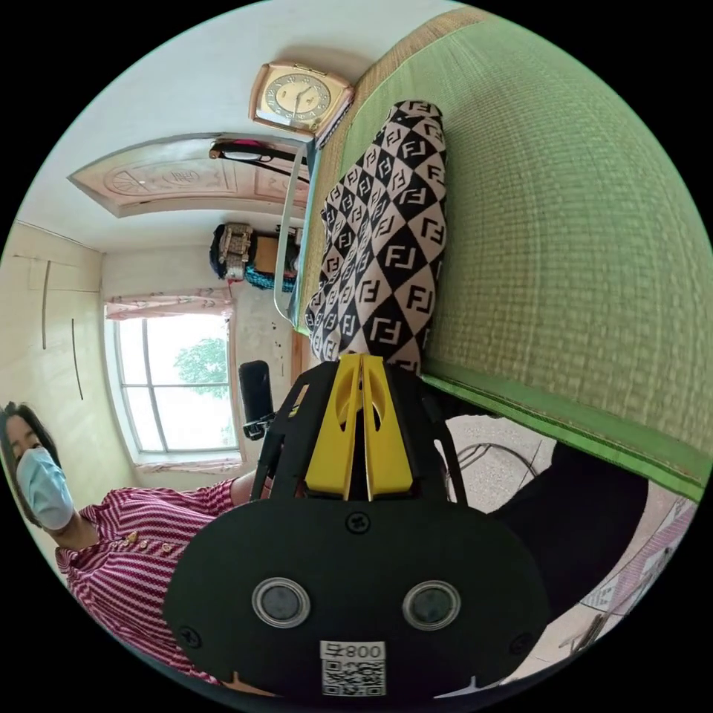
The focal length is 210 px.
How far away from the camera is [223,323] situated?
2468 millimetres

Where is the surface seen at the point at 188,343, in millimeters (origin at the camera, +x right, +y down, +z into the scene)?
(-2308, -306, 2346)

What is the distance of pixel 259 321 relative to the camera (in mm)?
2614

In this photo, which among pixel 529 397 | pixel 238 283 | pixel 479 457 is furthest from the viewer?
pixel 238 283

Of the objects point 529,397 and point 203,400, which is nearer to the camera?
point 529,397

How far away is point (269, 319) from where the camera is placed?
8.766 ft

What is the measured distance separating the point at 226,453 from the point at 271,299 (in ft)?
8.374

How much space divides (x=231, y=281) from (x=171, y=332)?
1.155 meters

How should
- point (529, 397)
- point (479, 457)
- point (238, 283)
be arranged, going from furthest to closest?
1. point (238, 283)
2. point (479, 457)
3. point (529, 397)

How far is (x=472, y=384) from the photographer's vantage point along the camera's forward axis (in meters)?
0.179

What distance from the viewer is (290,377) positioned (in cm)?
301.7

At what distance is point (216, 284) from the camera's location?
2210mm

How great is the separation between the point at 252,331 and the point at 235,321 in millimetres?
277

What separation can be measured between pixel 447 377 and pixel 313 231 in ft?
2.214

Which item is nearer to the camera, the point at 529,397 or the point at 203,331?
the point at 529,397

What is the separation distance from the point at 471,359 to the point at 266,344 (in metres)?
2.905

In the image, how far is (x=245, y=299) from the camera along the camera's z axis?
2439 mm

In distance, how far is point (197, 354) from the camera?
2.444 m

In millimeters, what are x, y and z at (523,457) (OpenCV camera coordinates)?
(561, 305, 510)

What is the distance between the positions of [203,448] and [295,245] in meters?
3.362

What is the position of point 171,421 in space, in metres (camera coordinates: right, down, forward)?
(-2.885, 0.883, 2.448)

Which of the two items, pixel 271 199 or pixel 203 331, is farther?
pixel 203 331

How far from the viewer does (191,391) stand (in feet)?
8.315
